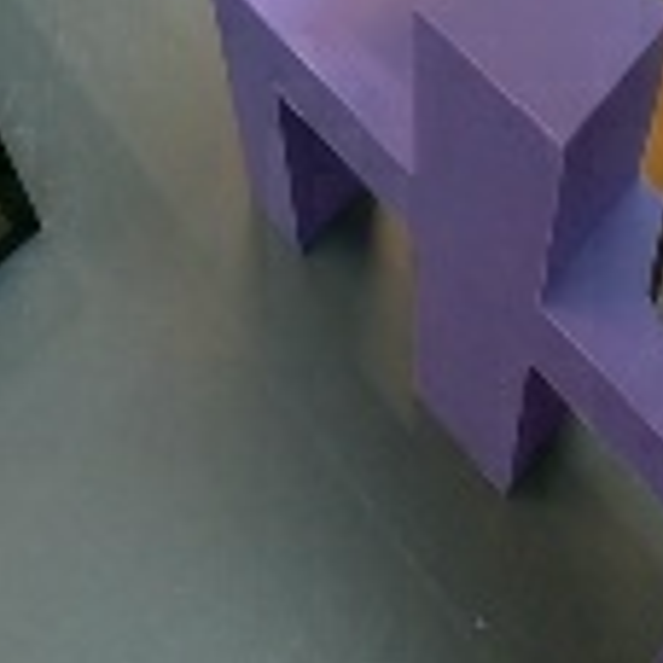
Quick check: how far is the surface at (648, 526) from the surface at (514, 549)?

about 3.2 centimeters

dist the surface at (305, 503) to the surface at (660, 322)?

about 9.7 centimeters

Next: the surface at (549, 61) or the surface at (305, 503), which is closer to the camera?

the surface at (549, 61)

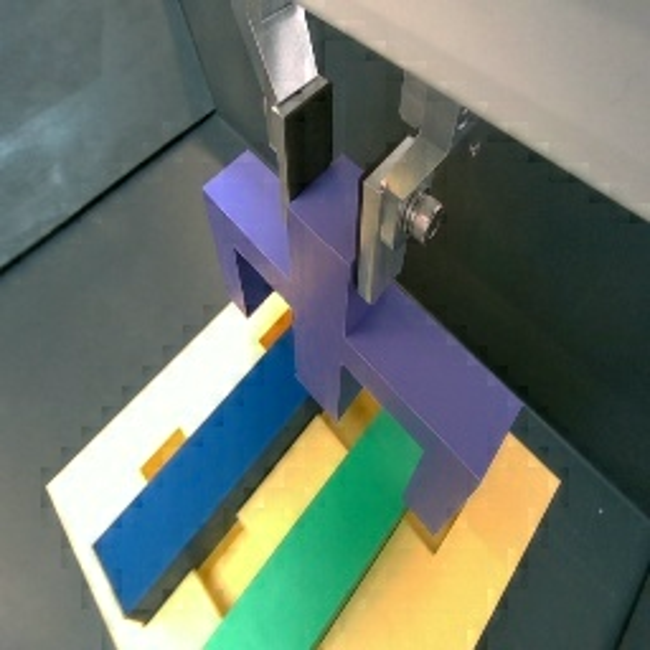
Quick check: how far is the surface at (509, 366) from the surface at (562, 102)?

about 28.9 centimeters

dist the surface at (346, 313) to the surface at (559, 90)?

about 10.1 centimeters

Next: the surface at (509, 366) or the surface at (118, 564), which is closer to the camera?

the surface at (118, 564)

